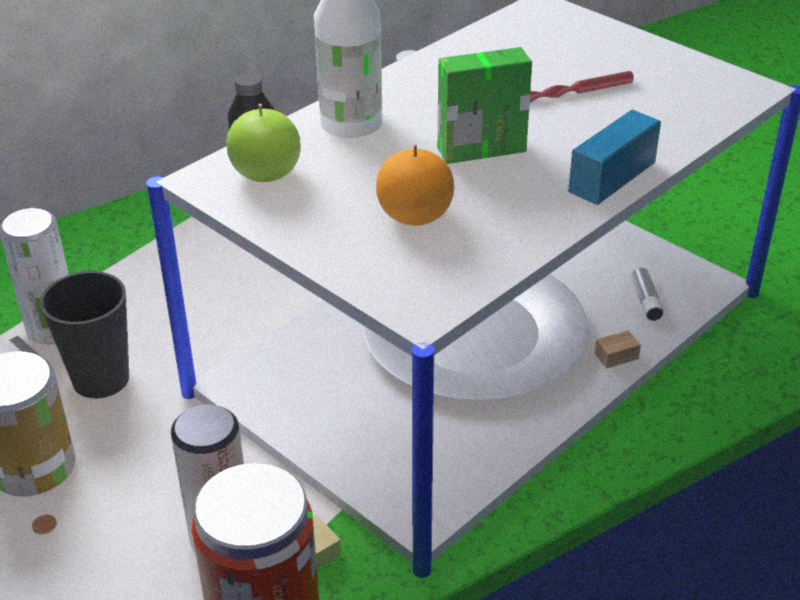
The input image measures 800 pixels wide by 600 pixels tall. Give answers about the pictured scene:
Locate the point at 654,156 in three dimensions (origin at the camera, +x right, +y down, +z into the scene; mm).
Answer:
(213, -120, 1033)

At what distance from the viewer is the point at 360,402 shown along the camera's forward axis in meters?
1.147

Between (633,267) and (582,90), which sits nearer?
(582,90)

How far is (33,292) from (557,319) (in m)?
0.511

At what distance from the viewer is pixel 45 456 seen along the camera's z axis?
1054 mm

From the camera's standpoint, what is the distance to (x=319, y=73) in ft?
3.461

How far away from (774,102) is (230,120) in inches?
23.20

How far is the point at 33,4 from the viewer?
1402 mm

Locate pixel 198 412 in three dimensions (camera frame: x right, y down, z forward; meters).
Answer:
(-0.158, 0.088, 0.966)

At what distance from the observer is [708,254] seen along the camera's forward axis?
1343mm

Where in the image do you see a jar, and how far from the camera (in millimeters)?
(255,536), 854 millimeters

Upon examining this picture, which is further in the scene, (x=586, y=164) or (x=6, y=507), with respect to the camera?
(x=6, y=507)

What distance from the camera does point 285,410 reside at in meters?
1.140

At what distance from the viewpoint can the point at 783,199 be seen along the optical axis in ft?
4.670

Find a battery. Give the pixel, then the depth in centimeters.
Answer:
(647, 294), 124.0 centimeters

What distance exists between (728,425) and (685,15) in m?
0.846

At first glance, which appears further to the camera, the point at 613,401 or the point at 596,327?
the point at 596,327

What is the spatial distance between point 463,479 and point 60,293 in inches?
16.33

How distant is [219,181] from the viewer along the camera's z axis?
1025mm
